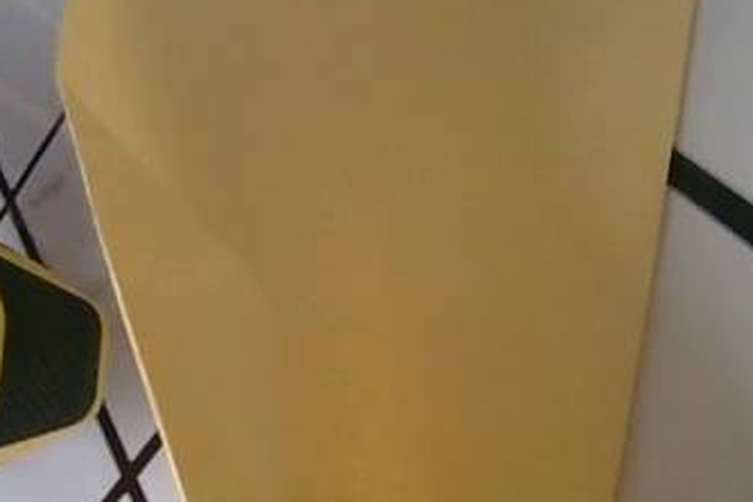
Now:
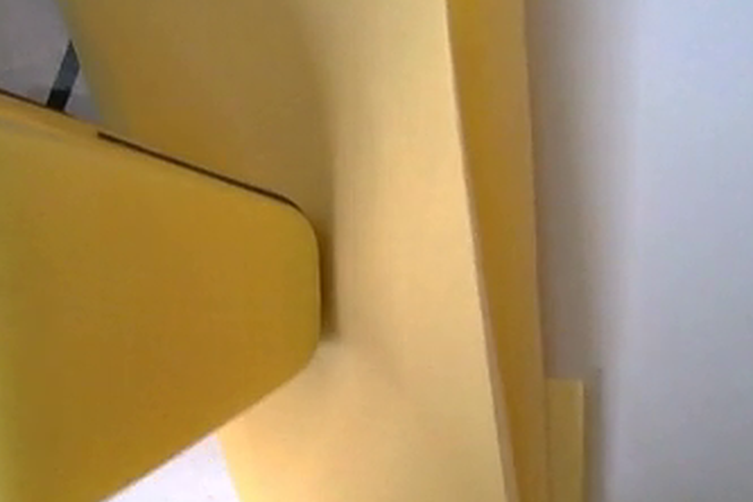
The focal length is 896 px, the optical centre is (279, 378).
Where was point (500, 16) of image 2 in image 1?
[617, 315]
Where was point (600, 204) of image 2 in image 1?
[670, 452]
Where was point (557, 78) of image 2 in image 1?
[651, 362]
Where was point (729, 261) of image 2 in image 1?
out of view
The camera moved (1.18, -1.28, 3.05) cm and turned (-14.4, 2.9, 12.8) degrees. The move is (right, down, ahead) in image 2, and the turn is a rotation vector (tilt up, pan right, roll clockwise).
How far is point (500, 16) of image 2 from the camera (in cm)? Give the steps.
Match in image 1: (617, 315)
Lens distortion: small
Without the rotation = (617, 315) rotated by (14.4, -2.9, -12.8) degrees = (536, 11)
Disparity in x = 536 - 500 = 36 px
Pixels from centre = 536 - 279 = 257 px
Depth = (focal length * move right - pixels from centre * move ahead) / disparity = (896 * 1.18 - 257 * 3.05) / 36 = (1057.28 - 783.85) / 36 = 273.43 / 36 = 7.6 cm
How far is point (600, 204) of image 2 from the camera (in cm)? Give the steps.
Match in image 1: (670, 452)
Lens distortion: small
Without the rotation = (670, 452) rotated by (14.4, -2.9, -12.8) degrees = (607, 143)
Disparity in y = 143 - 204 = -61 px
Pixels from centre = 143 - 378 = -235 px
Depth = (focal length * move down - pixels from centre * move ahead) / disparity = (896 * (-1.28) - (-235) * 3.05) / (-61) = (-1146.88 - (-716.75)) / (-61) = -430.13 / (-61) = 7.1 cm
